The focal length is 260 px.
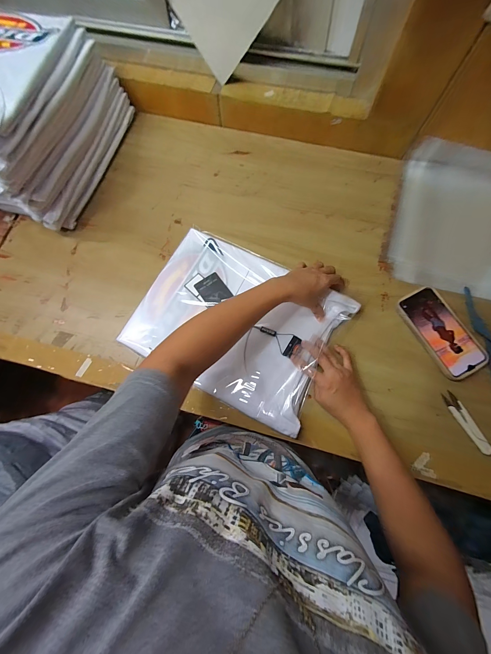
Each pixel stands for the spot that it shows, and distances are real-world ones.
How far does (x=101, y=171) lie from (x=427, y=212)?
2.269 ft

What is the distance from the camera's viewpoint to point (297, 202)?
530 millimetres

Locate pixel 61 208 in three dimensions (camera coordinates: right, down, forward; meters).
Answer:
(-0.350, -0.226, 0.495)

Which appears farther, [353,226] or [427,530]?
[353,226]

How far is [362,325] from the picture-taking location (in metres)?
0.470

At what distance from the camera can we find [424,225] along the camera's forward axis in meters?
0.524

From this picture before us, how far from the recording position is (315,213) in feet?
1.729

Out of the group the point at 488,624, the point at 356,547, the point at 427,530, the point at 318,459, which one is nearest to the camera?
the point at 356,547

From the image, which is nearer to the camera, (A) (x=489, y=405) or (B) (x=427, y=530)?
(B) (x=427, y=530)

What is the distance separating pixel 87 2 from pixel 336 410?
900mm

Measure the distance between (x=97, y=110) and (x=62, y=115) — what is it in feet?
0.328

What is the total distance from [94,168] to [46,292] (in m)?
0.281

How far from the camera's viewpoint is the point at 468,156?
1.688ft

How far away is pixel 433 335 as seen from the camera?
0.451 metres

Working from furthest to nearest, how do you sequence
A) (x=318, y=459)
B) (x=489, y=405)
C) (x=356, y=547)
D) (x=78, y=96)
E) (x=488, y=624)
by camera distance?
(x=318, y=459), (x=488, y=624), (x=78, y=96), (x=489, y=405), (x=356, y=547)

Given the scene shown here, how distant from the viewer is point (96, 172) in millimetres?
559

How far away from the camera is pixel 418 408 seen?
0.428m

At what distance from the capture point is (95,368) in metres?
0.463

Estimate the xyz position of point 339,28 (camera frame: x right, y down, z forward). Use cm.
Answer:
(16.0, -51.1, 44.6)

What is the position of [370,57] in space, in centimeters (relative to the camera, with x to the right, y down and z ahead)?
(22.3, -48.3, 46.6)

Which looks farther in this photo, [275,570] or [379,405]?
[379,405]

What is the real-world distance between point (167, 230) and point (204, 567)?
52.1 centimetres

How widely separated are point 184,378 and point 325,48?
0.632 meters
